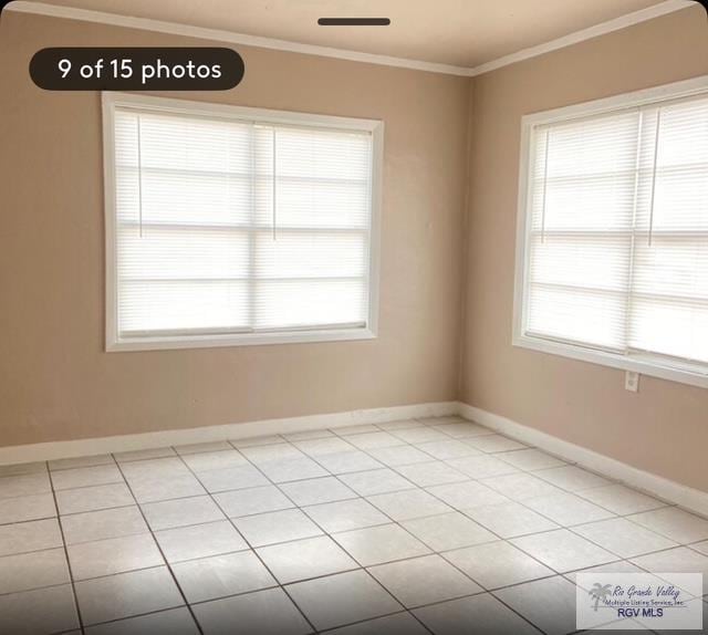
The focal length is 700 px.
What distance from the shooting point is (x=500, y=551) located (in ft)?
9.59

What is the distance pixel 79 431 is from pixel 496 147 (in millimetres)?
3208

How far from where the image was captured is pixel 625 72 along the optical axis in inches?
147

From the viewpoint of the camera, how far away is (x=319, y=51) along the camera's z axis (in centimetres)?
441

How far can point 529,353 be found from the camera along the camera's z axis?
14.7ft

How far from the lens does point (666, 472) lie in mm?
3576

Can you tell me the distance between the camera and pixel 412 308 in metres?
4.96

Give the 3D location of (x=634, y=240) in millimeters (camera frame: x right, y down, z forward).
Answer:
(1504, -412, 3734)

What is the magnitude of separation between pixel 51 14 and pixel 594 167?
3.10 meters

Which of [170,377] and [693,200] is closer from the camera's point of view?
[693,200]

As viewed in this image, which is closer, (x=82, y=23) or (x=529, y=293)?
(x=82, y=23)

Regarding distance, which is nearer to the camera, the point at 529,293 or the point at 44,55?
the point at 44,55

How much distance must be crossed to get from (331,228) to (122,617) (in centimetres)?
287

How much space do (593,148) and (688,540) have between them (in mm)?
2147

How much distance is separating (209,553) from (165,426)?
155 centimetres

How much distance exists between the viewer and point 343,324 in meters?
4.77

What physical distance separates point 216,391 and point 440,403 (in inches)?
67.0

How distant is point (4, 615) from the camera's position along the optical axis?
2.36m

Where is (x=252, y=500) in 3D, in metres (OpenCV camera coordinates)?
(-0.50, 0.91, 3.45)

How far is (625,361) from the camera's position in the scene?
3.77 m

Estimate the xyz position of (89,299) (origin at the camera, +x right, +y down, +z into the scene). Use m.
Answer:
(-1.52, -0.10, 3.99)
